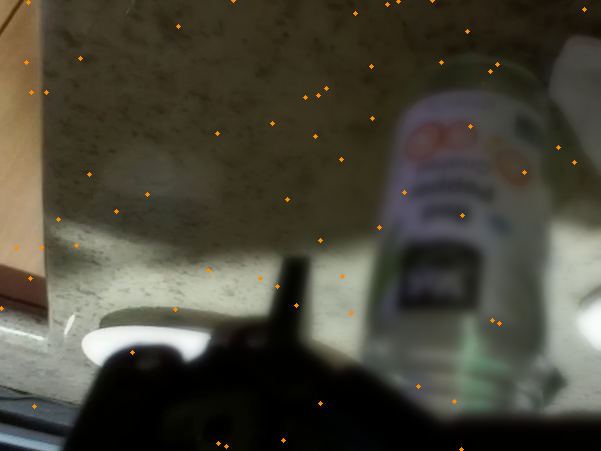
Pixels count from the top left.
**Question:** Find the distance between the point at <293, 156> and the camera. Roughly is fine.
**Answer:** Approx. 24 cm.

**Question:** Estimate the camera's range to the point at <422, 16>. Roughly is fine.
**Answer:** Approx. 16 cm.

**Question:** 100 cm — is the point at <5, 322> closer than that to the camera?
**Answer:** Yes.

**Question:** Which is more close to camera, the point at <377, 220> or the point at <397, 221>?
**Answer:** The point at <397, 221>.

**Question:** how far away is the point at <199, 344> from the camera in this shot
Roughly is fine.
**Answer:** Approx. 40 cm.

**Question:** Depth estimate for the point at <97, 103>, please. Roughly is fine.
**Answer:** Approx. 23 cm.

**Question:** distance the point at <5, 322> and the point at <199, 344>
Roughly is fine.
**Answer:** Approx. 28 cm.

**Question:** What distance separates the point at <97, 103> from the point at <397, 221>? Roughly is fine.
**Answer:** Approx. 13 cm.

